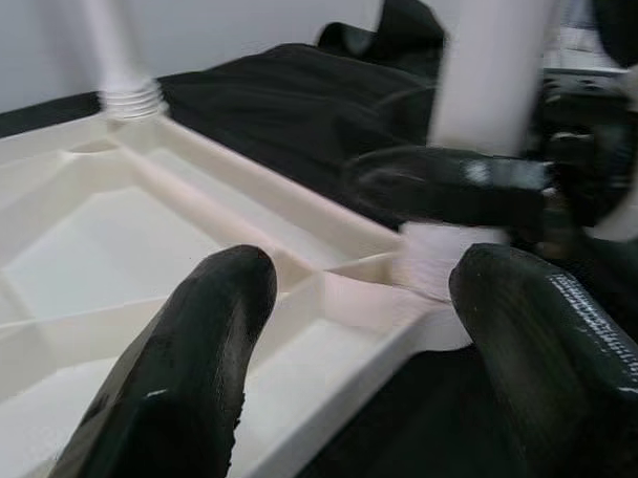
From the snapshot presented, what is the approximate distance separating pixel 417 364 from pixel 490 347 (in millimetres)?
140

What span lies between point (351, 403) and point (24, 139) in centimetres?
30.6

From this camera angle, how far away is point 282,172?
34.8 cm

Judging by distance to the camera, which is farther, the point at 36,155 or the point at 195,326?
the point at 36,155

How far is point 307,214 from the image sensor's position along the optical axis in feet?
0.965

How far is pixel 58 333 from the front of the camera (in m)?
0.213

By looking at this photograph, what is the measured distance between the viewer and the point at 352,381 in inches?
7.05

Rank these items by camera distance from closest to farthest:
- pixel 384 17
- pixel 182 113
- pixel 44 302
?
1. pixel 44 302
2. pixel 182 113
3. pixel 384 17

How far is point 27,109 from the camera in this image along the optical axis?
431mm

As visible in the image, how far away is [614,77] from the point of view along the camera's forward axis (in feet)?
0.537

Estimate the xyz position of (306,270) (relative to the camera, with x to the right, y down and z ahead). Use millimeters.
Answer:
(-7, 18, 241)

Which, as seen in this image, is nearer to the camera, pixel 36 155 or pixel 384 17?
pixel 36 155

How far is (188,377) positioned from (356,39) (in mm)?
667

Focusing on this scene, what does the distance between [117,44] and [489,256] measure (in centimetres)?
36.0

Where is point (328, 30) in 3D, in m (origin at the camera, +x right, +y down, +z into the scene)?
(0.015, -0.324, 0.665)

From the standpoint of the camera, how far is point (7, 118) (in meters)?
0.413

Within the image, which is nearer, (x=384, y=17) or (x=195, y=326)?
(x=195, y=326)

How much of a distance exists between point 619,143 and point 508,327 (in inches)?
4.79

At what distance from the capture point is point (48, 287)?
0.254 meters

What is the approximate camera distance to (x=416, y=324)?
20.3 cm

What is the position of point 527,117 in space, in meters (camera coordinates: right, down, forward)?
(0.085, -0.050, 0.173)

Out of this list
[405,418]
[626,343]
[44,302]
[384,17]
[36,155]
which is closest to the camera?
[626,343]

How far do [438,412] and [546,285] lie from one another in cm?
14.7
